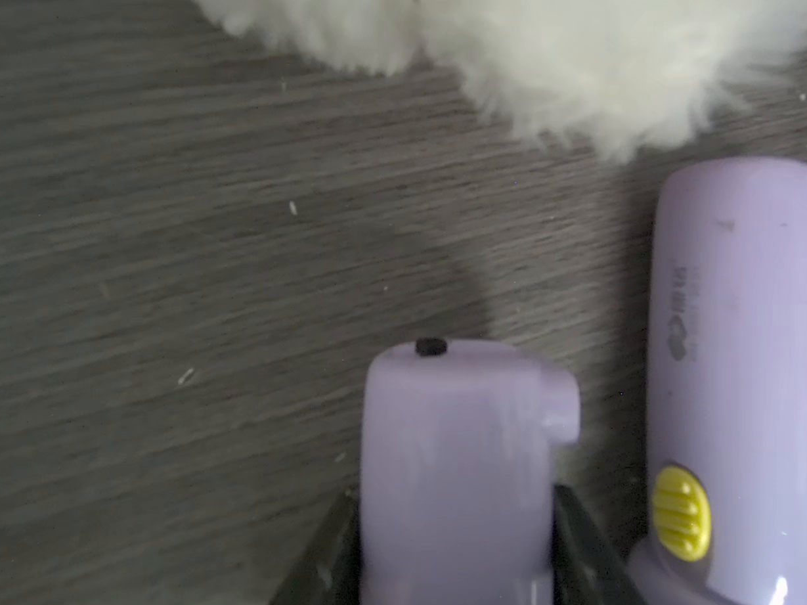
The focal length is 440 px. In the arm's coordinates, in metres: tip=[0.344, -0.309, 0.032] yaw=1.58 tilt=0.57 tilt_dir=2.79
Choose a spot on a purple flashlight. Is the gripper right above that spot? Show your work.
Purple flashlight: pixel (454, 431)
Going straight down, the gripper lands at: (449, 512)
Gap right in the picture ≈ -0.004 m
Gap up in the picture ≈ 0.023 m
Picture right, in the arm's axes = (cos(yaw), sin(yaw)) = (cos(1.58), sin(1.58)) = (-0.009, 1.000)
Picture up, in the arm's axes = (-sin(yaw), cos(yaw)) = (-1.000, -0.009)
Move = gap right · picture right + gap up · picture up = -0.004 · (-0.009, 1.000) + 0.023 · (-1.000, -0.009) = (-0.023, -0.004) m
Target = tip + move = (0.344, -0.309) + (-0.023, -0.004) = (0.321, -0.313) m
Length of the move = √((-0.023)² + (-0.004)²) = 0.023 m
Lined up (within 0.02 m)? 0.023 ≥ 0.02, so no
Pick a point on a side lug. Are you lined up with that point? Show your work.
Side lug: pixel (559, 411)
Going straight down, the gripper lands at: (449, 512)
Gap right in the picture ≈ 0.015 m
Gap up in the picture ≈ 0.025 m
Picture right, in the arm's axes = (cos(yaw), sin(yaw)) = (cos(1.58), sin(1.58)) = (-0.009, 1.000)
Picture up, in the arm's axes = (-sin(yaw), cos(yaw)) = (-1.000, -0.009)
Move = gap right · picture right + gap up · picture up = 0.015 · (-0.009, 1.000) + 0.025 · (-1.000, -0.009) = (-0.025, 0.015) m
Target = tip + move = (0.344, -0.309) + (-0.025, 0.015) = (0.319, -0.294) m
Length of the move = √((-0.025)² + 0.015²) = 0.029 m
Lined up (within 0.02 m)? 0.029 ≥ 0.02, so no
